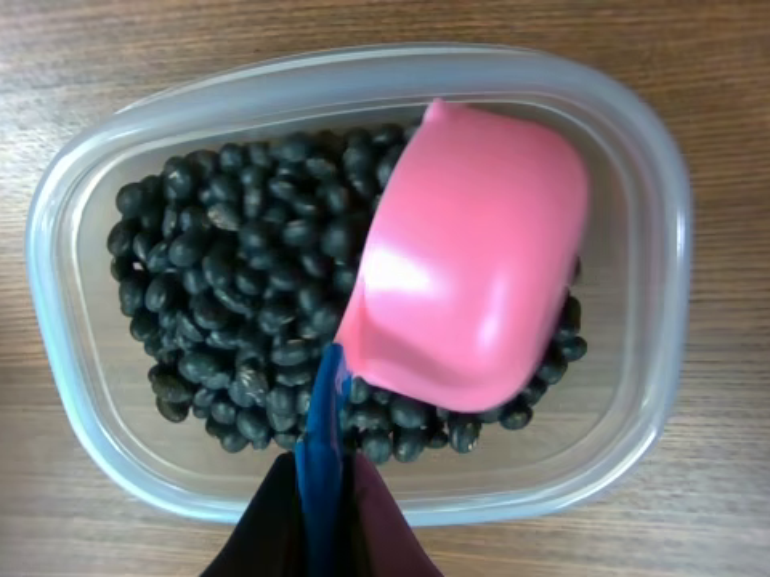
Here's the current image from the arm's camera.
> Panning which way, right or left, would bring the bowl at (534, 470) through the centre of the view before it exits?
right
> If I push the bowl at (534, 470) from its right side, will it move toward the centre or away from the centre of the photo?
toward the centre
